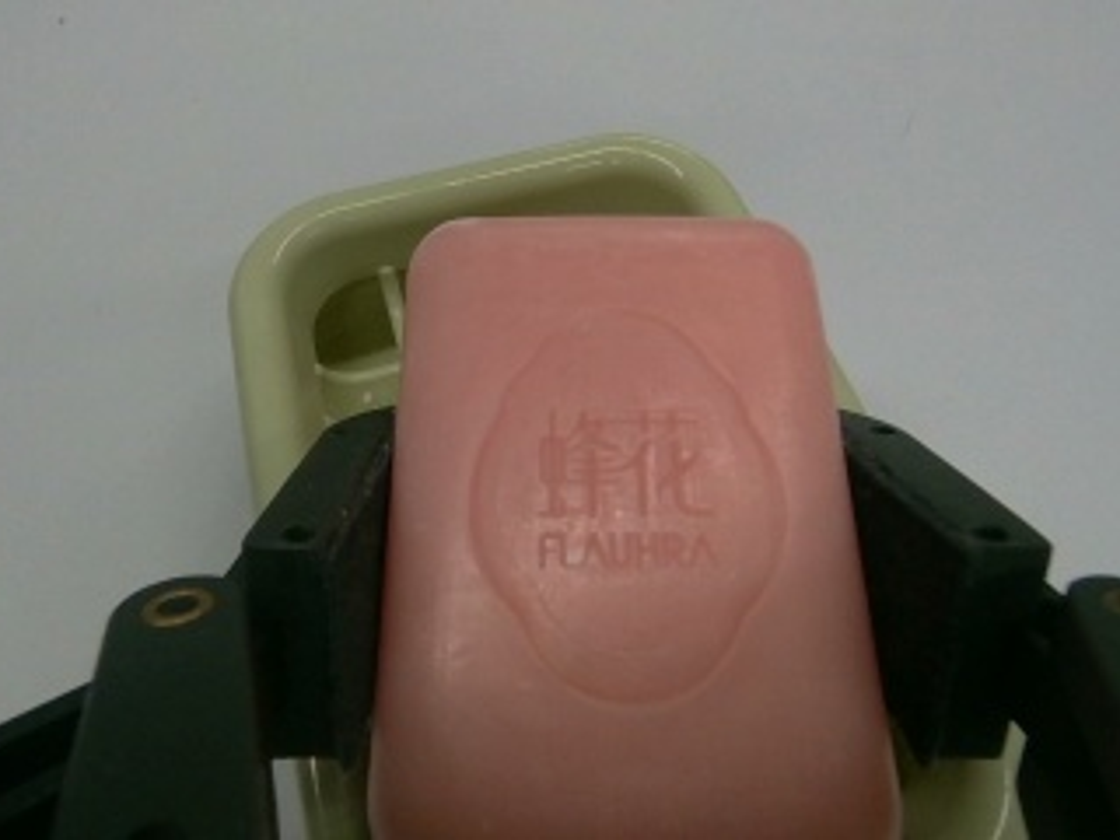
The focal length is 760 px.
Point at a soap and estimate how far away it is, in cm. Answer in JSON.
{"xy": [631, 684], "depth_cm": 7.2}
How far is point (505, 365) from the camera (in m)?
0.085
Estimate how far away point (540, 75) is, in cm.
18.6
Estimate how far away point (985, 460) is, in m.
0.140
